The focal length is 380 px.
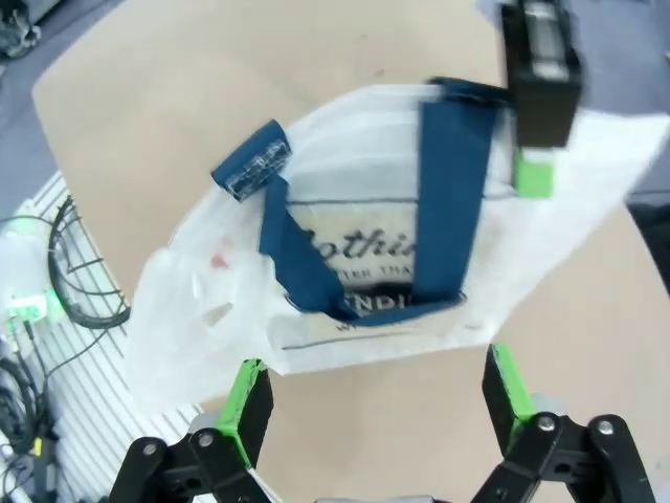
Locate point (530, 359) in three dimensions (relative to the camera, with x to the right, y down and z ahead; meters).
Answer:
(0.235, 0.122, 0.406)

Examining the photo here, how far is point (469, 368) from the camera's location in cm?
40.6

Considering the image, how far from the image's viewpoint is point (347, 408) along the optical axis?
15.93 inches

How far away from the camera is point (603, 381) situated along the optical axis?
404 millimetres

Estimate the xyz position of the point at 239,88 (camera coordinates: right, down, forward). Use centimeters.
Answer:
(-11.7, -20.7, 42.0)

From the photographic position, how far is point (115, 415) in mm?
542

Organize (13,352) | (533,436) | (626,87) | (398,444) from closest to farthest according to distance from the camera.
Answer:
(533,436) → (398,444) → (13,352) → (626,87)

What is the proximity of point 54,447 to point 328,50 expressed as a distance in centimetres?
83.1

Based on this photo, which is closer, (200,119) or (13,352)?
(200,119)

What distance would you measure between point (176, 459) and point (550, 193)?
0.219 meters

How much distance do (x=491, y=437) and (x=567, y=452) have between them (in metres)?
0.391

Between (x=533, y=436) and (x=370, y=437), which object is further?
(x=370, y=437)

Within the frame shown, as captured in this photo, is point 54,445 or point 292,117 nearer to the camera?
point 292,117

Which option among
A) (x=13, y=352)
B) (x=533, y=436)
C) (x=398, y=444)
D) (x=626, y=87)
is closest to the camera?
(x=533, y=436)

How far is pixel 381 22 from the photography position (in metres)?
0.424

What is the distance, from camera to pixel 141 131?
41.7 centimetres

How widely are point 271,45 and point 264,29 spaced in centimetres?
3.0

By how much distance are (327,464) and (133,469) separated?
14.73 inches

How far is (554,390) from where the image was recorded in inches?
15.91

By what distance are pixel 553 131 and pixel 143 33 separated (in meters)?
0.536

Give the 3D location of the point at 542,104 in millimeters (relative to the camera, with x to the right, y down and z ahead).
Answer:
(82, -61, 126)

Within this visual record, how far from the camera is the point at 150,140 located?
0.416 metres

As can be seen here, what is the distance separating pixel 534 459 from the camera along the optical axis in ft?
0.232
